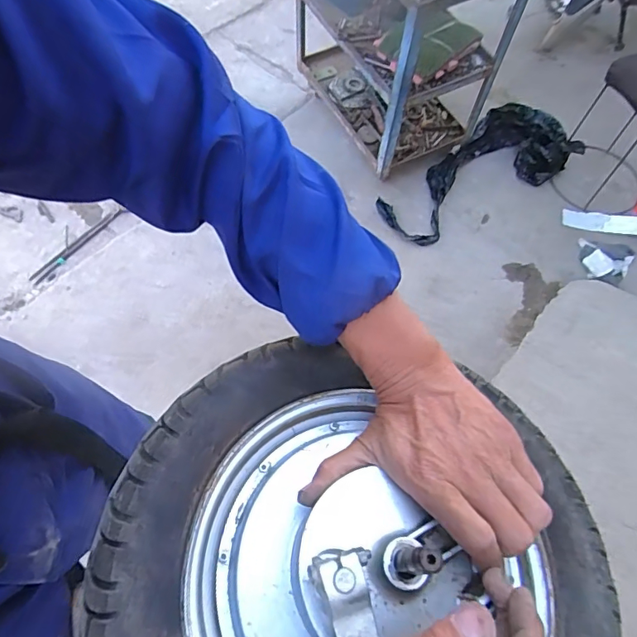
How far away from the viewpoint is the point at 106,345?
61.43 inches

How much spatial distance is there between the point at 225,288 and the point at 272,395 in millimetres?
1312

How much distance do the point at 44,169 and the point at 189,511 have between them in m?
0.242

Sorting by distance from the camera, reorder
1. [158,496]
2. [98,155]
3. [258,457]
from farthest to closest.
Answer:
[258,457] → [158,496] → [98,155]

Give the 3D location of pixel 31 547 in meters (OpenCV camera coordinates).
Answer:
(-0.232, 0.185, 0.391)

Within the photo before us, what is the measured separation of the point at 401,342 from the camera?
0.356m

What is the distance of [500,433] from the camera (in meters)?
0.334

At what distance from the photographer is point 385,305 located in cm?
35.8

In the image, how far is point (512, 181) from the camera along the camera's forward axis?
190.7 centimetres

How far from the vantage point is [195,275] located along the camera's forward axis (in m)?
1.686

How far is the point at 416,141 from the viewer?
6.075 ft

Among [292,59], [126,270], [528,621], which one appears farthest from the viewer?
[292,59]

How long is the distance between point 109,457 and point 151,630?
0.315 metres

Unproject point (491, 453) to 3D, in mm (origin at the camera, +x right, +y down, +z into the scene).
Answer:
(115, 90, 321)

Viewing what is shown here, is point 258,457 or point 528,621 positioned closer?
point 528,621

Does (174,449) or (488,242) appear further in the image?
(488,242)

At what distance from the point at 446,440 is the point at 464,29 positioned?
68.57 inches

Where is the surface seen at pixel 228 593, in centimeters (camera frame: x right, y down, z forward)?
(-6.2, 18.9, 33.2)

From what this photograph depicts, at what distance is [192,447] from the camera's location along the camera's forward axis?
0.355 metres

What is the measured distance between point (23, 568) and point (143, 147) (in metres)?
0.339

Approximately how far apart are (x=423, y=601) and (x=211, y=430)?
0.607 feet

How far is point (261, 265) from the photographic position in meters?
0.360

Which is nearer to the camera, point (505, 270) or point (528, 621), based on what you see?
point (528, 621)
